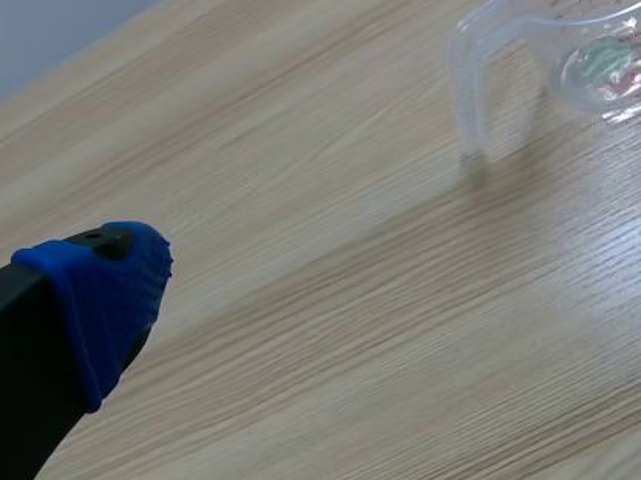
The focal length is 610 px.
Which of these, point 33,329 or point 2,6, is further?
point 2,6

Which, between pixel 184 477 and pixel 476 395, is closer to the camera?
pixel 476 395

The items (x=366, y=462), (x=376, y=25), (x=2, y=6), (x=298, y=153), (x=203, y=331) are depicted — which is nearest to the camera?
(x=366, y=462)

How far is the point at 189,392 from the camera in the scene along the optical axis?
0.369 meters

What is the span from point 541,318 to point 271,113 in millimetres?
261

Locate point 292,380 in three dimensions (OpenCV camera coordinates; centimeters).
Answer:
(-1.5, 7.8, 34.2)

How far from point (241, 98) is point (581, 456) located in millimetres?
357

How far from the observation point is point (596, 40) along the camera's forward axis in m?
0.278

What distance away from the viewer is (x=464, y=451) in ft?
0.927

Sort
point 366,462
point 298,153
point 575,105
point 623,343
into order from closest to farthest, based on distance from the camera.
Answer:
point 623,343
point 366,462
point 575,105
point 298,153

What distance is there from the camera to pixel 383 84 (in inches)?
16.81

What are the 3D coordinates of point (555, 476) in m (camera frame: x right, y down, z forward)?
(0.102, 0.103, 0.260)

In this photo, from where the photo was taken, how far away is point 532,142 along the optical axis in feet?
1.141

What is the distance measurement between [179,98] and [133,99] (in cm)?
5.8

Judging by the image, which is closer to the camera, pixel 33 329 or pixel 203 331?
pixel 33 329

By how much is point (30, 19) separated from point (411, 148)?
0.563 m

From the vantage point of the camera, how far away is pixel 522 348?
293 millimetres

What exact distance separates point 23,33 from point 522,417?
70.7 cm

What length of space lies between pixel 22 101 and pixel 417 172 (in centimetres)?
47.0

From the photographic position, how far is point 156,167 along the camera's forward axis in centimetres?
49.2

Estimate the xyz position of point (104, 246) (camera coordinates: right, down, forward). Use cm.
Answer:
(-3.3, 0.1, 9.6)

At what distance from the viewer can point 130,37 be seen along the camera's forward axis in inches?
24.28

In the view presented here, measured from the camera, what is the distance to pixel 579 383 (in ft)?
0.897
